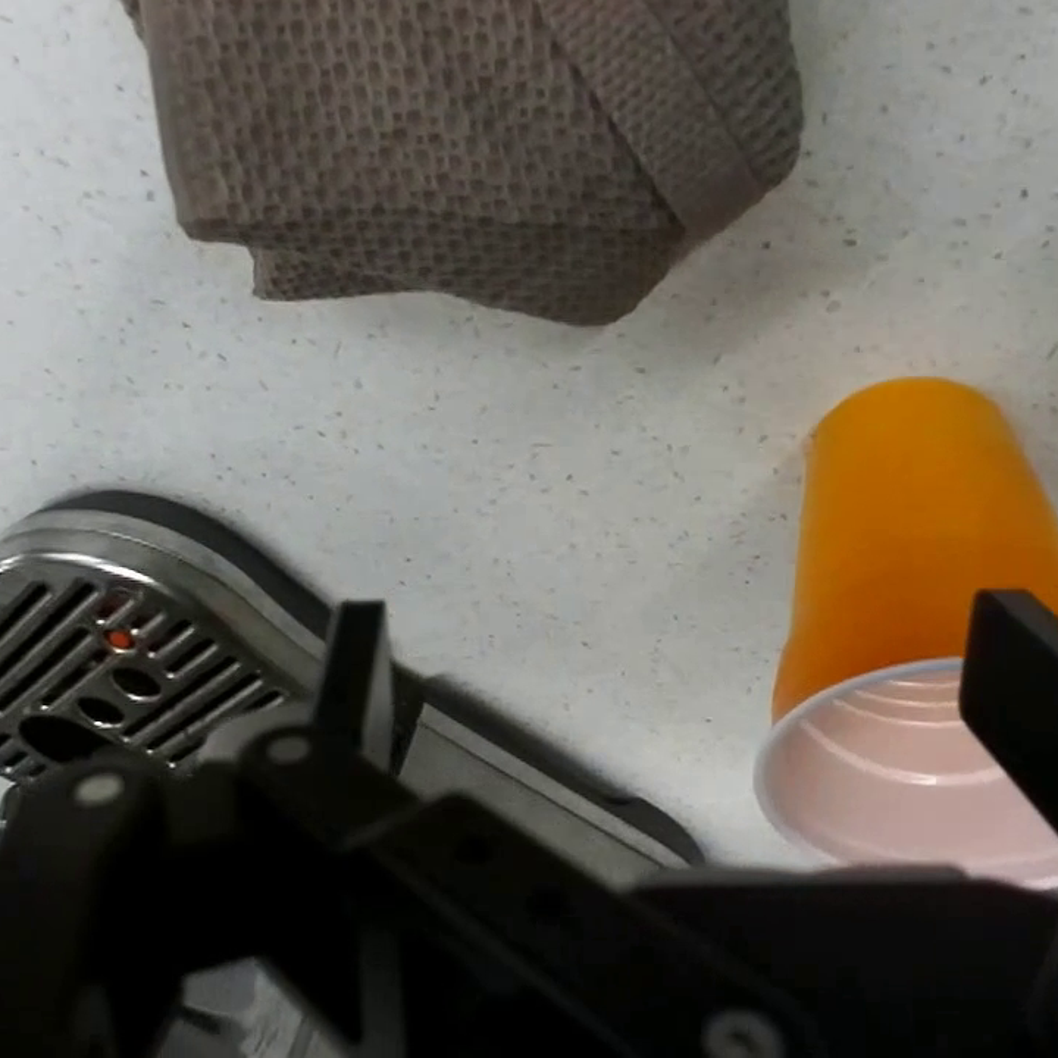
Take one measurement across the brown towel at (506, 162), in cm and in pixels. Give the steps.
True size ≈ 13.2 cm
Opposite edges: (166, 162), (792, 162)
Size in the image = 792 - 166 = 626 px
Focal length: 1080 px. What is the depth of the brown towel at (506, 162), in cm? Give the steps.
Depth = focal length · true size / size in the image = 1080 · 13.2 / 626 = 22.8 cm
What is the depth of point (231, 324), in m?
0.333
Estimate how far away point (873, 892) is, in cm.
9.7
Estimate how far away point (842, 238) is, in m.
0.281
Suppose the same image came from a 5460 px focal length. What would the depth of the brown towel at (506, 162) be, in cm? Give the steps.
Depth = focal length · true size / size in the image = 5460 · 13.2 / 626 = 115.1 cm
